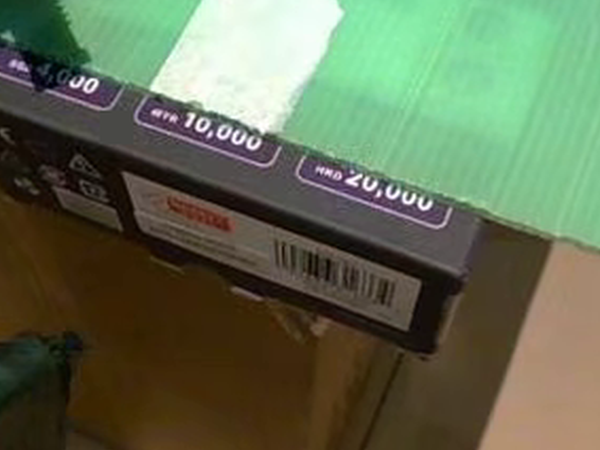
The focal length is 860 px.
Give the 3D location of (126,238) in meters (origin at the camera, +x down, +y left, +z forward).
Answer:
(0.004, 0.049, 0.240)

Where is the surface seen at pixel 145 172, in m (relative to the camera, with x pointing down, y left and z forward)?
(-0.012, 0.036, 0.202)

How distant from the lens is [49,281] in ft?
1.180

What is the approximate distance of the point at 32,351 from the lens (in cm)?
8.7

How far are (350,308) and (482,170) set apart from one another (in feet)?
0.162

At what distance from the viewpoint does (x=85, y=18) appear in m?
0.217

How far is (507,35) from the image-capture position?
8.44 inches

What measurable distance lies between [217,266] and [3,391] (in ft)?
0.501

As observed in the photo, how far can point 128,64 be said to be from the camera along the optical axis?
0.210 m

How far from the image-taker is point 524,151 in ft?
0.643

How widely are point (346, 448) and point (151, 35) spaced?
61.0 centimetres

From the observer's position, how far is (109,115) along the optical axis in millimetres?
204

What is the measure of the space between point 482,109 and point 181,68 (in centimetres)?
7.2

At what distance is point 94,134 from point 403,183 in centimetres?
7.3

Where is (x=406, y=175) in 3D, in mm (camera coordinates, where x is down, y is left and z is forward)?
(-11, -24, 192)

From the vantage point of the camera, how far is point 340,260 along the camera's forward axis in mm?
198

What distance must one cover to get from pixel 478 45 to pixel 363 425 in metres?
0.607

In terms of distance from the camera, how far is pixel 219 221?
0.675 ft
